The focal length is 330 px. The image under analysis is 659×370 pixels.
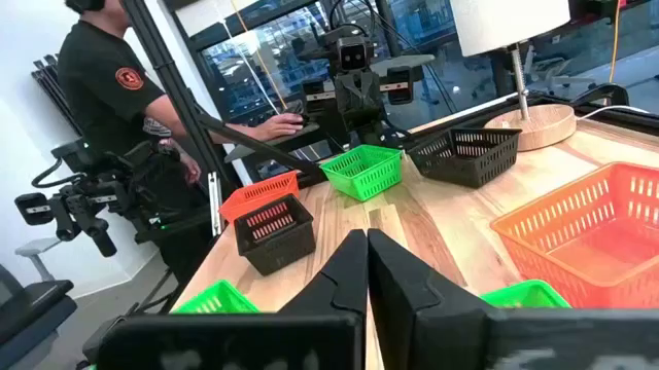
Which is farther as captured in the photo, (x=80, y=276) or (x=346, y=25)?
(x=80, y=276)

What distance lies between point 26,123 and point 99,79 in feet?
7.44

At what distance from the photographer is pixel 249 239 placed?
593mm

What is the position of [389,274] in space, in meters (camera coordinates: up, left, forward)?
(-0.020, -0.012, 0.074)

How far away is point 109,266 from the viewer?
9.573 feet

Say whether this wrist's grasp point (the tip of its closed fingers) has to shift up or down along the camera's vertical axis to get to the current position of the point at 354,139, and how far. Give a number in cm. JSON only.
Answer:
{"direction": "up", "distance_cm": 12.6}

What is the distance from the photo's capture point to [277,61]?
351.7cm

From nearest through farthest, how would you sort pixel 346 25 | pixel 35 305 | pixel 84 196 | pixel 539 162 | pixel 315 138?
pixel 539 162
pixel 346 25
pixel 84 196
pixel 315 138
pixel 35 305

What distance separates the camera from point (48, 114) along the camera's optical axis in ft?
8.35

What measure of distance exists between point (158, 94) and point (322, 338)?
1027mm

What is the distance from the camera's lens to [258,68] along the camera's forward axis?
11.639 ft

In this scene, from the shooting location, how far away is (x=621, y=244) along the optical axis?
12.46 inches

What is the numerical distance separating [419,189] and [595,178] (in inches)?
10.27

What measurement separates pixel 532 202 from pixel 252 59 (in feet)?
11.90

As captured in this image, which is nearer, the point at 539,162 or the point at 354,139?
the point at 539,162

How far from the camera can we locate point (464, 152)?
0.59 metres

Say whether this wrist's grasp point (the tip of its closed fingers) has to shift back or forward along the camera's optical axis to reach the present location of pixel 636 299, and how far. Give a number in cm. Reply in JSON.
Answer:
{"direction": "forward", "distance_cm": 13.5}

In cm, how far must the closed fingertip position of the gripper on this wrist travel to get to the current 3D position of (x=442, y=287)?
4.4

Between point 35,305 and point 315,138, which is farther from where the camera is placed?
point 35,305

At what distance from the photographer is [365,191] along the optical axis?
1.927ft

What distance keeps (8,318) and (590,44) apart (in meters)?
4.52

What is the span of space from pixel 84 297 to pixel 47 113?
5.243 feet

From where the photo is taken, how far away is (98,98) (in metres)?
0.87

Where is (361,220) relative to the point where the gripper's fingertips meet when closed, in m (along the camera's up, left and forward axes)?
(-0.039, -0.032, 0.431)

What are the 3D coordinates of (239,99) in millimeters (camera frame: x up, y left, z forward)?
(948, 1065, 3664)

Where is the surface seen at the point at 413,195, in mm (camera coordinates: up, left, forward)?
(-18, -127, 549)

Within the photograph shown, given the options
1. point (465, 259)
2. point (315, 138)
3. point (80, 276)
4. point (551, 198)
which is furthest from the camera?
point (80, 276)
